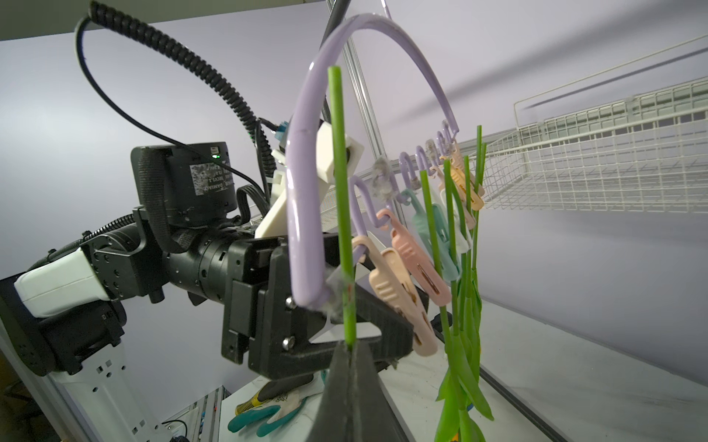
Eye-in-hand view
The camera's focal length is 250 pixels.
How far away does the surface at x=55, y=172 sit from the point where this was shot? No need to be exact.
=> 57cm
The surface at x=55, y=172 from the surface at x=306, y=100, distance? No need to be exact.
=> 83cm
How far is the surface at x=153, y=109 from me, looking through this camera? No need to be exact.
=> 64cm
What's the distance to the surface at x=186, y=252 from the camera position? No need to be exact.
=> 19cm
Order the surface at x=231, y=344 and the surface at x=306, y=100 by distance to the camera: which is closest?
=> the surface at x=306, y=100
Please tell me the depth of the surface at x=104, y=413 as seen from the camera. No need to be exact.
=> 35cm
